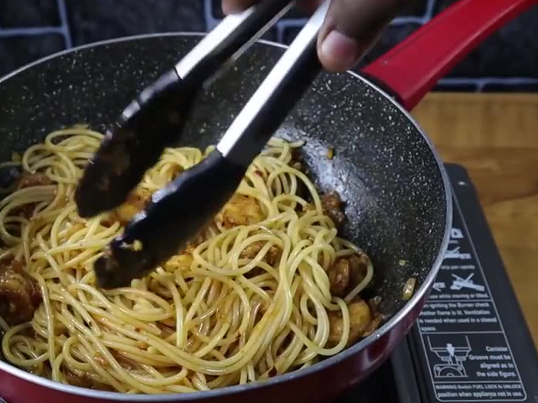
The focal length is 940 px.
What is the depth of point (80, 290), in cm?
56.4
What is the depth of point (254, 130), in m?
0.436
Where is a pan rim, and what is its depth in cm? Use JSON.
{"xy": [165, 396], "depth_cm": 40.3}
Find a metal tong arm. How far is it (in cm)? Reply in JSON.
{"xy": [214, 169], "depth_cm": 44.0}
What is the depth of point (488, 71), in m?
0.758
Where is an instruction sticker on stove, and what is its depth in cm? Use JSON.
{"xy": [467, 331], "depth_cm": 53.4}
